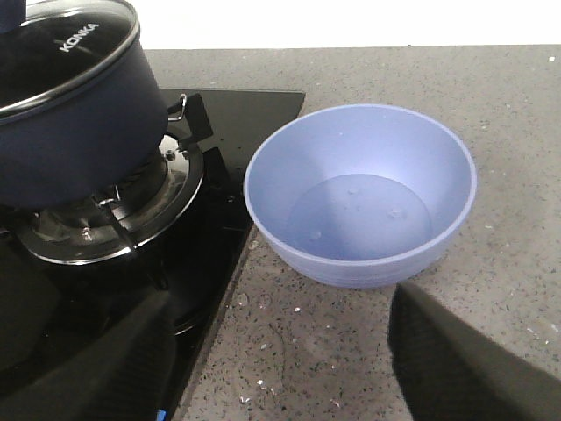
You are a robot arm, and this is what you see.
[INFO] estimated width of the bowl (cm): 13.8
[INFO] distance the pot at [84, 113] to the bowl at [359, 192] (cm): 20.7
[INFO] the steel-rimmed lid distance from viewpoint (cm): 28.0
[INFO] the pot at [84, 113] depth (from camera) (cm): 27.2
